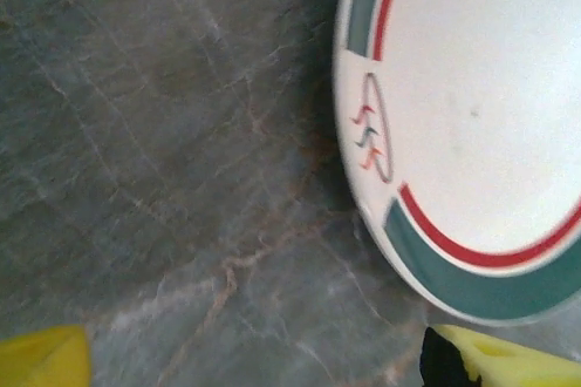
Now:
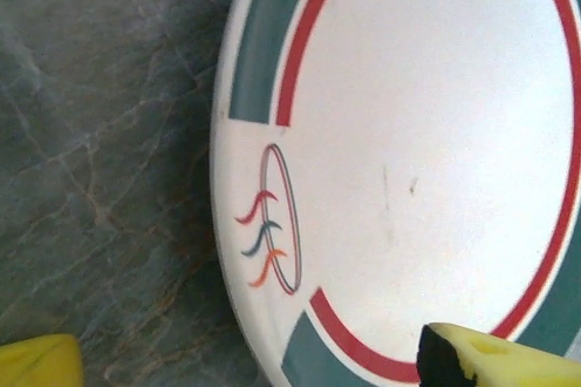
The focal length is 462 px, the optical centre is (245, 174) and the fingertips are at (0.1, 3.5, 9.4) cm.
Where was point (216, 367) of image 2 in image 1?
[330, 242]
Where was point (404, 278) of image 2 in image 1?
[470, 183]
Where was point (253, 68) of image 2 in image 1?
[359, 16]
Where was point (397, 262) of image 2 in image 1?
[465, 170]
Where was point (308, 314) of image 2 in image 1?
[398, 201]
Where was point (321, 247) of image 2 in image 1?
[406, 152]
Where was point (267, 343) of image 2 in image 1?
[373, 209]
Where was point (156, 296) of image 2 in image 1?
[290, 184]
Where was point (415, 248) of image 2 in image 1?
[478, 160]
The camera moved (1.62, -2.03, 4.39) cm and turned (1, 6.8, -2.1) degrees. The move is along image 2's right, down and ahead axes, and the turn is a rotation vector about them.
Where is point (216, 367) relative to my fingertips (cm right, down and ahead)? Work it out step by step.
Match in image 1: (330, 242)
Lens distortion: small
Corrected for the turn = (330, 242) rotated by (-1, -6.8, 2.1) degrees = (272, 251)
Parallax in y = 251 - 367 = -116 px
Pixels from centre = 251 - 174 = 77 px
Depth = (focal length * move down - pixels from centre * move ahead) / parallax = (462 * (-2.03) - 77 * 4.39) / (-116) = (-937.86 - 338.03) / (-116) = -1275.89 / (-116) = 11.0 cm
Right of the camera = (x - centre x) * depth / focal length = (216 - 245) * 11.0 / 462 = -0.7 cm
Down from the camera = (y - centre y) * depth / focal length = (367 - 174) * 11.0 / 462 = 4.6 cm
From the fingertips = (right, down, depth) - fingertips = (-0.7, 4.6, 11.0) - (0.1, 3.5, 9.4) = (-0.8, 1.1, 1.6) cm
Is that point where the fingertips would close? maybe
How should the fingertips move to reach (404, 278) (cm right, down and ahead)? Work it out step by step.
Match in image 1: (470, 183)
Lens distortion: small
Corrected for the turn = (470, 183) rotated by (-1, -6.8, 2.1) degrees = (405, 197)
Parallax in y = 197 - 278 = -81 px
Pixels from centre = 197 - 174 = 23 px
Depth = (focal length * move down - pixels from centre * move ahead) / parallax = (462 * (-2.03) - 23 * 4.39) / (-81) = (-937.86 - 100.97) / (-81) = -1038.83 / (-81) = 12.8 cm
Right of the camera = (x - centre x) * depth / focal length = (404 - 245) * 12.8 / 462 = 4.4 cm
Down from the camera = (y - centre y) * depth / focal length = (278 - 174) * 12.8 / 462 = 2.9 cm
From the fingertips = (right, down, depth) - fingertips = (4.4, 2.9, 12.8) - (0.1, 3.5, 9.4) = (4.3, -0.6, 3.4) cm
Is that point where the fingertips would close? no
